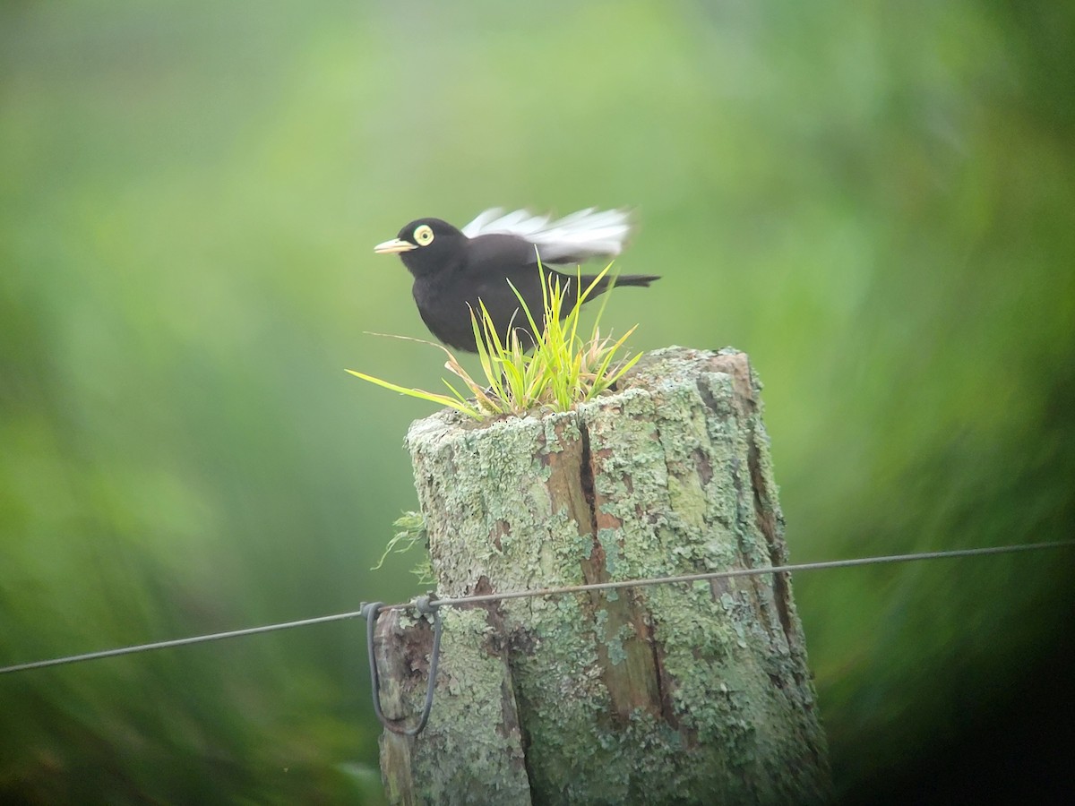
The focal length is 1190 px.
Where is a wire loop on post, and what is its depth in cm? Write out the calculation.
Location: (376, 678)
Edges: (404, 735), (415, 600)
Span in the image = √((415 - 404)² + (735 - 600)²) = 135 px
Physical span ≈ 5.6 cm
Distance = focal length · physical span / span in the image = 1190 · 5.6 / 135 = 49.4 cm
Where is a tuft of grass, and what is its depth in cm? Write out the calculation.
Location: (530, 369)
Edges: (362, 380), (638, 326)
Span in the image = √((638 - 362)² + (380 - 326)²) = 281 px
Physical span ≈ 12.8 cm
Distance = focal length · physical span / span in the image = 1190 · 12.8 / 281 = 54.2 cm
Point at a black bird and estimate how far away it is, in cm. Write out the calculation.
Location: (504, 261)
Edges: (414, 283), (623, 246)
Span in the image = √((623 - 414)² + (283 - 246)²) = 212 px
Physical span ≈ 11.3 cm
Distance = focal length · physical span / span in the image = 1190 · 11.3 / 212 = 63.4 cm
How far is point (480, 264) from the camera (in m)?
0.633
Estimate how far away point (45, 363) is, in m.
0.634
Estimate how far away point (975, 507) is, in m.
0.615
